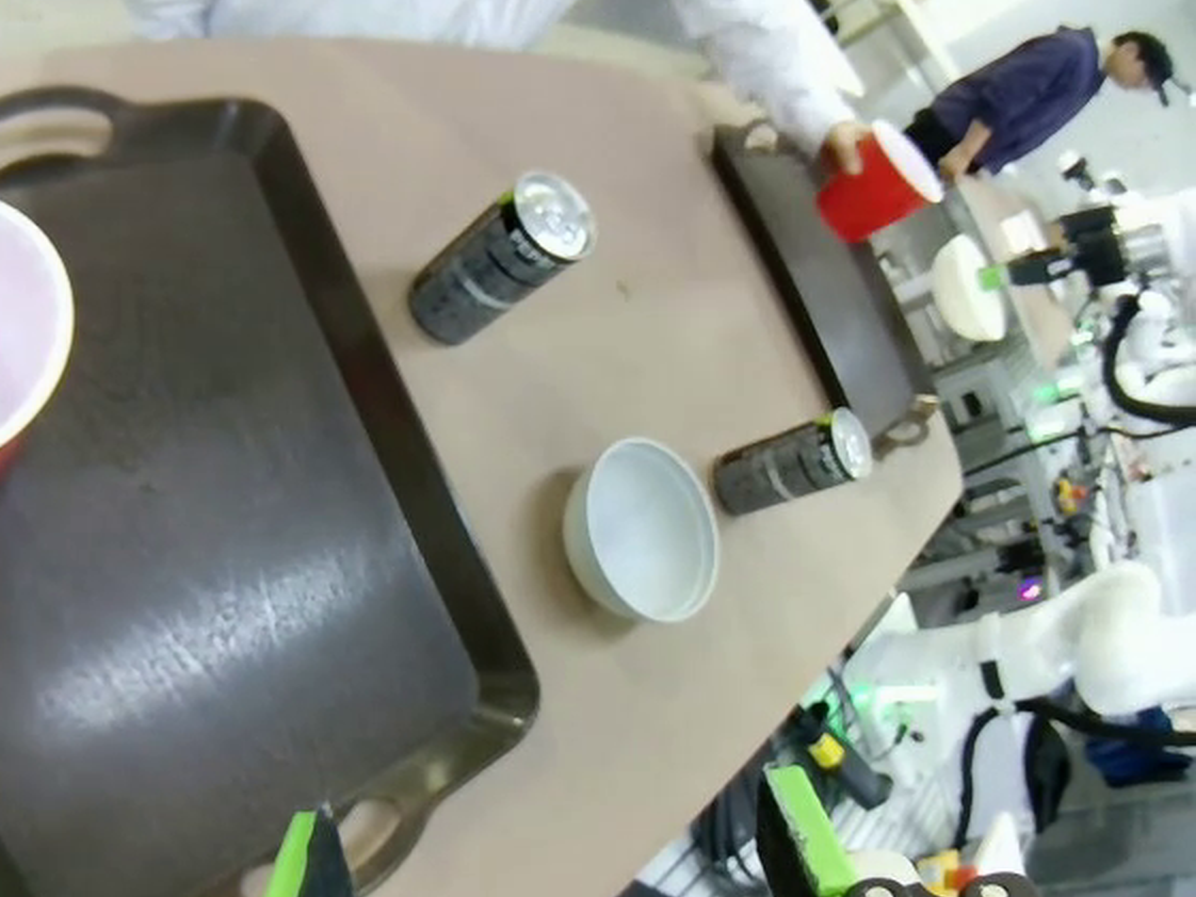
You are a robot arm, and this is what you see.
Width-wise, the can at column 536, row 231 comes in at 47 millimetres.
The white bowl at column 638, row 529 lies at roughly 504 millimetres from the camera.
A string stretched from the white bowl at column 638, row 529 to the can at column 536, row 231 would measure 219 millimetres.
